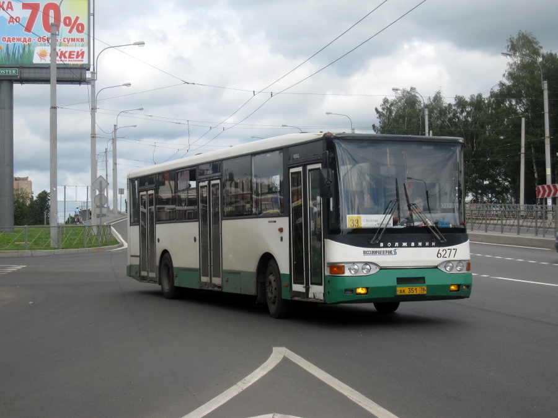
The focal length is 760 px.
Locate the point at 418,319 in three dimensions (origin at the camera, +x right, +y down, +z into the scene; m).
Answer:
(2.15, 1.70, 11.65)

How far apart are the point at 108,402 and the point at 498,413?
3333mm

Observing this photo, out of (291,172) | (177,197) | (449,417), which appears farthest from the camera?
(177,197)

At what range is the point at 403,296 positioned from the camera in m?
10.6

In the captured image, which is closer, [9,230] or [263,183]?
[263,183]

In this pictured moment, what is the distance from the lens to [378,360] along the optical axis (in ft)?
26.9

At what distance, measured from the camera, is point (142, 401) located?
21.8 ft

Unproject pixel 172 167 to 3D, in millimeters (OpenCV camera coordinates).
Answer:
(-2343, -910, 16547)

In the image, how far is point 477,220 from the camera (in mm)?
42156

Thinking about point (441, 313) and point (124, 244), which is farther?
point (124, 244)

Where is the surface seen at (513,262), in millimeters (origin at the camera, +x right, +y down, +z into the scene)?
(7287, 1675, 23453)

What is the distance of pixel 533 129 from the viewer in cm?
7475

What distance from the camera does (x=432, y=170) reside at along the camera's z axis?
36.1 ft

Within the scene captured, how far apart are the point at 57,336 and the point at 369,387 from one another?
225 inches

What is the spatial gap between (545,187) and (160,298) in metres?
20.8

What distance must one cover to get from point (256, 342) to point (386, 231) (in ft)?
8.10

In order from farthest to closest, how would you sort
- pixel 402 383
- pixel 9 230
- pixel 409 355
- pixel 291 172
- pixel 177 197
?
pixel 9 230, pixel 177 197, pixel 291 172, pixel 409 355, pixel 402 383

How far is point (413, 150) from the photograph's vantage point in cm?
1096

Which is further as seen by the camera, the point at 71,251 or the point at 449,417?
the point at 71,251

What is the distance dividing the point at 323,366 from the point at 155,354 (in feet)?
7.41

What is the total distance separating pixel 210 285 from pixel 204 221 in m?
1.26

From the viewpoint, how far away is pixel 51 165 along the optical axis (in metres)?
35.5

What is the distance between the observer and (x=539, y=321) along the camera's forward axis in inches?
431
